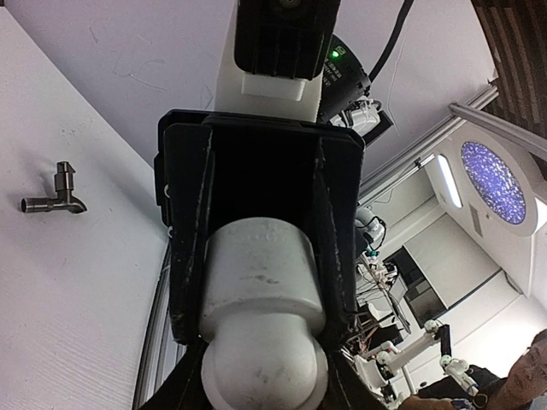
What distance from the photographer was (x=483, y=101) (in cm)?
66.4

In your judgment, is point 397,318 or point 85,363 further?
point 397,318

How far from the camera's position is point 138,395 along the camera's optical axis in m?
0.279

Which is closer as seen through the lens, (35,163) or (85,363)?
(85,363)

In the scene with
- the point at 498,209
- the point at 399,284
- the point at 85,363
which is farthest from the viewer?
the point at 498,209

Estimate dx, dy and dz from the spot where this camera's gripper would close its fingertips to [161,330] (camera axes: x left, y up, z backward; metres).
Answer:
(0.153, -0.139, -0.286)

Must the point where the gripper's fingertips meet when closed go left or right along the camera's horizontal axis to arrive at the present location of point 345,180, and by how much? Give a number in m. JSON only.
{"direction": "right", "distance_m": 0.029}

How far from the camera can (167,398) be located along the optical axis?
6.0 centimetres

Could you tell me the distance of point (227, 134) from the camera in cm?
12.0

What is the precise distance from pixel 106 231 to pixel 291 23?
1.422 ft

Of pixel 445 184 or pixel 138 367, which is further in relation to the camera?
pixel 445 184

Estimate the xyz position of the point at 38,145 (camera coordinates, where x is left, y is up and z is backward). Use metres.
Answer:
(0.370, 0.088, -0.369)

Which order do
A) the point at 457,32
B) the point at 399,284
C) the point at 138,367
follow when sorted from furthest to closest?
the point at 399,284 > the point at 457,32 > the point at 138,367

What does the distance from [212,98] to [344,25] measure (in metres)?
0.351

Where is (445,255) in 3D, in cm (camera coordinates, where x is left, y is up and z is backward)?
(-321.9, -100.3, -448.9)

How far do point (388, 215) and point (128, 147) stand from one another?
16.799 feet

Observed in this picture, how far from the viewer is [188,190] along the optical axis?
0.303ft

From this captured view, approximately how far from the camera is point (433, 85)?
65.7cm

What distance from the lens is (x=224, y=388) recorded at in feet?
0.200

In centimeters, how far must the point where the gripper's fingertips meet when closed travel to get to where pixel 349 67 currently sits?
17.7

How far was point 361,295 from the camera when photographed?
3.745 m

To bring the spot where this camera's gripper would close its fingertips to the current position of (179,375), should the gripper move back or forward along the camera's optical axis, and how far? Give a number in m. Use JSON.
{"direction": "back", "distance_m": 0.023}

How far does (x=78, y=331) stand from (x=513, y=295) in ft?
17.690

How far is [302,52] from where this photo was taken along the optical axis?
3.87 inches

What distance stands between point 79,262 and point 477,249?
552.2 centimetres

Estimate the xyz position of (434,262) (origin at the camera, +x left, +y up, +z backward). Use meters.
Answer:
(-3.031, -1.130, -4.571)

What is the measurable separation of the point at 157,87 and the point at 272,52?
23.57 inches
